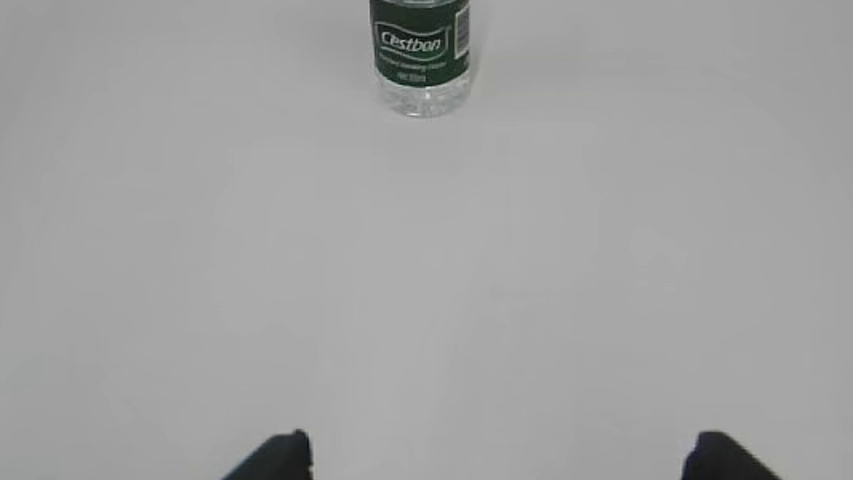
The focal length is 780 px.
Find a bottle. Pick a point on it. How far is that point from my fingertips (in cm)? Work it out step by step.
Where the fingertips would meet: at (492, 461), depth: about 12.1 cm
Bottle: at (420, 28), depth: about 44.3 cm
Ahead = object depth - fingertip depth = 44.3 - 12.1 = 32.2 cm
Right of the fingertips: about -4.4 cm
Down from the fingertips: about -17.7 cm
Distance = sqrt(ahead^2 + right^2 + down^2) = sqrt(32.2^2 + (-4.4)^2 + (-17.7)^2) = 37.0 cm
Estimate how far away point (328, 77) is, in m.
0.52
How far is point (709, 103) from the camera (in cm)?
51.8
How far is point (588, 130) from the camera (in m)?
0.50
